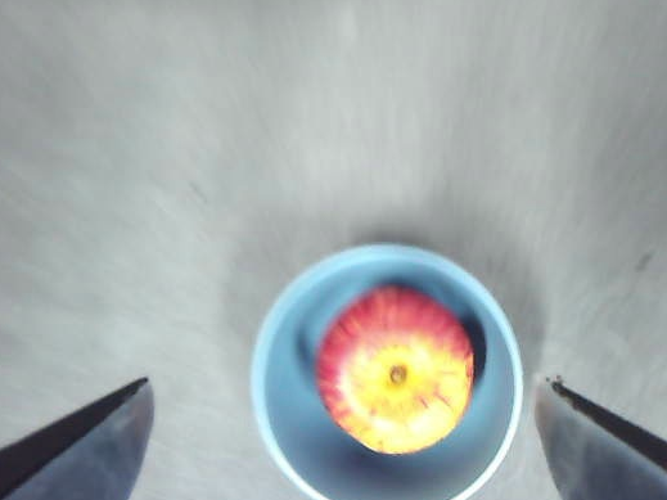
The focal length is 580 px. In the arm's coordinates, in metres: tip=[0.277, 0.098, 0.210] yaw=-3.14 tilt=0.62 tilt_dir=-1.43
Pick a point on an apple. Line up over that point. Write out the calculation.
Apple: pixel (396, 359)
Going straight down, the gripper lands at: (376, 409)
Offset right in the picture ≈ 0.010 m
Offset up in the picture ≈ 0.023 m
Picture right, in the arm's axes = (cos(yaw), sin(yaw)) = (cos(-3.14), sin(-3.14)) = (-1.000, -0.002)
Picture up, in the arm's axes = (-sin(yaw), cos(yaw)) = (0.002, -1.000)
Move = offset right * picture right + offset up * picture up = 0.010 * (-1.000, -0.002) + 0.023 * (0.002, -1.000) = (-0.010, -0.023) m
Target = tip + move = (0.277, 0.098) + (-0.010, -0.023) = (0.267, 0.075) m
Distance to move = sqrt((-0.010)^2 + (-0.023)^2) = 0.025 m
Lined up to begin with (within 0.02 m)? 0.025 >= 0.02, so no
